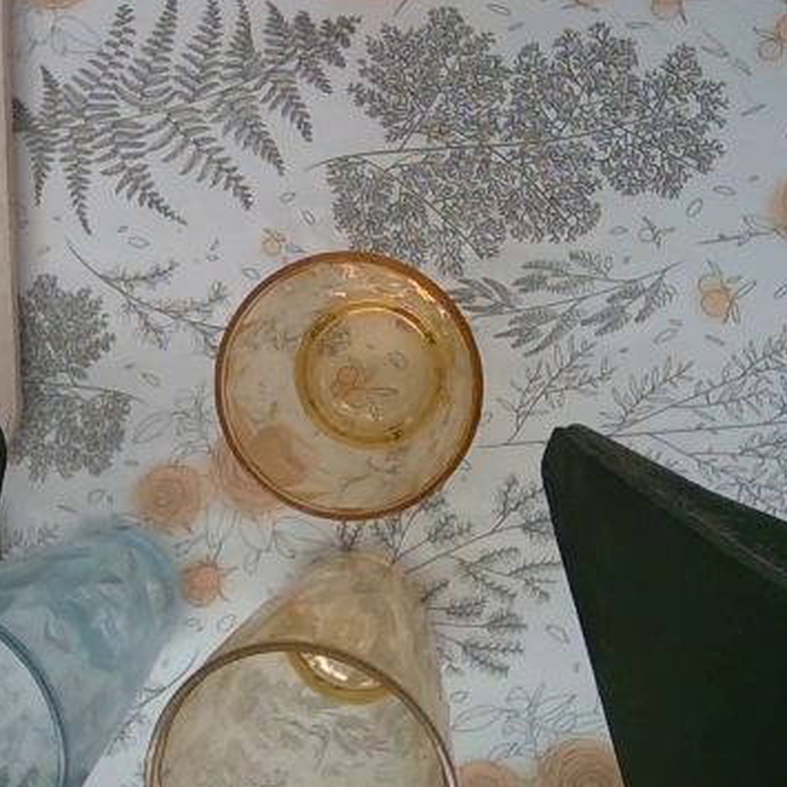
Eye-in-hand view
Query: Would the blue tumbler at [45, 690] get closer to the centre if the camera's view shifted left?
Result: yes
Query: To place a cup beside the amber tumbler at [349, 382] on the side away from the blue tumbler at [45, 690], should it go left or right of the amber tumbler at [349, 382] in the image?
Result: right
Query: If the camera fired its flash, would the blue tumbler at [45, 690] catch less of that light than the amber tumbler at [349, 382]?
Result: no
